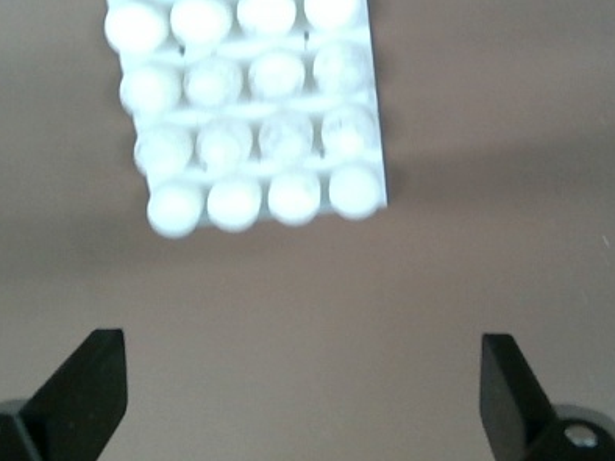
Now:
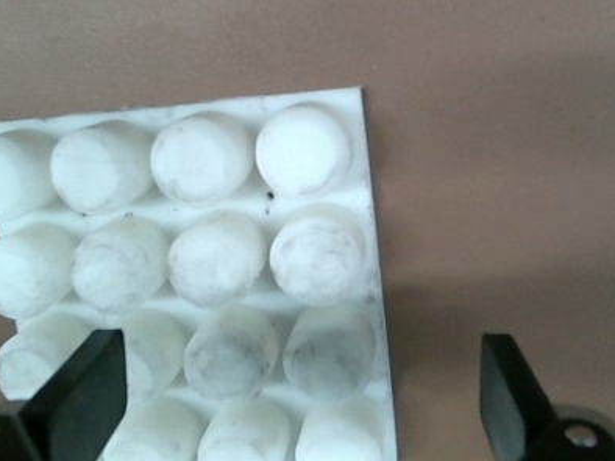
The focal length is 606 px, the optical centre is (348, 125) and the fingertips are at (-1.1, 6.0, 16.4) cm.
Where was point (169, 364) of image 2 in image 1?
[246, 144]
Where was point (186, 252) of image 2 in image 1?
[261, 69]
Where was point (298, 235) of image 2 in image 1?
[331, 55]
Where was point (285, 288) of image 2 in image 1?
[323, 88]
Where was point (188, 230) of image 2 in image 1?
[260, 57]
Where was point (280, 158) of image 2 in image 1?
[318, 9]
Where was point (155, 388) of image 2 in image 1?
[240, 159]
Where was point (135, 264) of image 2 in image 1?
[228, 78]
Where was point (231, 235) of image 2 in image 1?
[287, 59]
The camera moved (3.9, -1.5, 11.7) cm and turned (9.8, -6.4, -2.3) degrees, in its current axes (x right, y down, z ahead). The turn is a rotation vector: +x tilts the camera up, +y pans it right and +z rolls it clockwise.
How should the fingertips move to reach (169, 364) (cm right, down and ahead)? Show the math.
Same point in image 1: (246, 144)
Lens distortion: small
Corrected for the turn = (246, 144) rotated by (-9.8, 6.4, 2.3) degrees = (311, 246)
Parallax in x = 311 - 169 = 142 px
Pixels from centre = 311 - 348 = -37 px
Depth = (focal length × move right - pixels from centre × move ahead) / parallax = (606 × 3.9 - (-37) × 11.7) / 142 = (2363.4 - (-432.9)) / 142 = 2796.3 / 142 = 19.7 cm
Right of the camera = (x - centre x) × depth / focal length = (169 - 348) × 19.7 / 606 = -5.8 cm
Down from the camera = (y - centre y) × depth / focal length = (364 - 125) × 19.7 / 606 = 7.8 cm
From the fingertips = (right, down, depth) - fingertips = (-5.8, 7.8, 19.7) - (-1.1, 6.0, 16.4) = (-4.7, 1.8, 3.3) cm
Between the fingers? no
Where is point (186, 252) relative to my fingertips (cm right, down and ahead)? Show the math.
Same point in image 1: (261, 69)
Lens distortion: small
Corrected for the turn = (261, 69) rotated by (-9.8, 6.4, 2.3) degrees = (330, 171)
Parallax in x = 330 - 186 = 144 px
Pixels from centre = 330 - 348 = -18 px
Depth = (focal length × move right - pixels from centre × move ahead) / parallax = (606 × 3.9 - (-18) × 11.7) / 144 = (2363.4 - (-210.6)) / 144 = 2574 / 144 = 17.9 cm
Right of the camera = (x - centre x) × depth / focal length = (186 - 348) × 17.9 / 606 = -4.8 cm
Down from the camera = (y - centre y) × depth / focal length = (252 - 125) × 17.9 / 606 = 3.8 cm
From the fingertips = (right, down, depth) - fingertips = (-4.8, 3.8, 17.9) - (-1.1, 6.0, 16.4) = (-3.7, -2.2, 1.5) cm
Between the fingers? no
